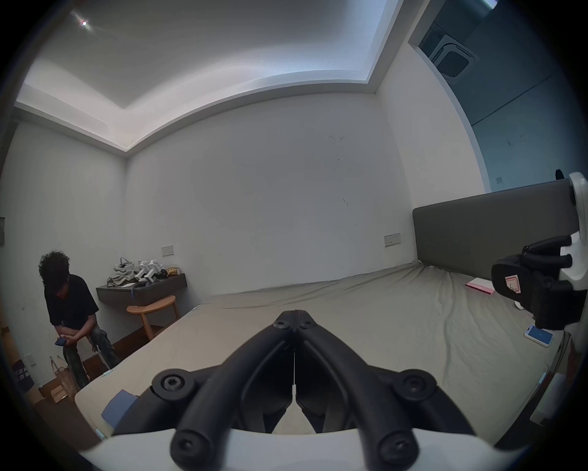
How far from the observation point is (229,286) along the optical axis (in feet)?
4.865

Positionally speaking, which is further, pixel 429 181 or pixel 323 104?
pixel 323 104

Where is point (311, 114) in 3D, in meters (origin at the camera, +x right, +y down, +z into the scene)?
(0.173, -1.189, 1.432)

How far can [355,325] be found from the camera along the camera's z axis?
0.703 meters

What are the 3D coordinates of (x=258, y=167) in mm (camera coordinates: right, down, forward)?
(-320, -608, 1455)

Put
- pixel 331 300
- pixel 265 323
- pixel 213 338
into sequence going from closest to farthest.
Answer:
pixel 213 338 → pixel 265 323 → pixel 331 300

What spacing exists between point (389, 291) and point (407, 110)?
1.519 metres

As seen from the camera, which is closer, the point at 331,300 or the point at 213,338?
the point at 213,338

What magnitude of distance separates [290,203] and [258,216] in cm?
28.9

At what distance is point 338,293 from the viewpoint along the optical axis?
112.1 centimetres

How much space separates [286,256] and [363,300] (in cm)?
73.1

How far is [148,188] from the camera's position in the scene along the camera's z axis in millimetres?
1500

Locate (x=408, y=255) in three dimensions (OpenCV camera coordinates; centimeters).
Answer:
(108.3, 18.7, 141.5)

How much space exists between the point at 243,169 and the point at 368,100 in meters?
1.535

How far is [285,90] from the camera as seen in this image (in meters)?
1.334

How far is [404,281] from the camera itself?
1.046m

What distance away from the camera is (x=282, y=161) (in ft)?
4.752

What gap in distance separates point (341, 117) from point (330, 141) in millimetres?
318

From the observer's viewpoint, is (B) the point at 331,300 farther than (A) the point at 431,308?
Yes

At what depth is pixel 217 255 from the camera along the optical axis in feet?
4.859

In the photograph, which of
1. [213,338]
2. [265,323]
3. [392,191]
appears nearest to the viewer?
[213,338]

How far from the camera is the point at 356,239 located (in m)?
1.437

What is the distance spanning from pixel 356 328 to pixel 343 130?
1.615 m
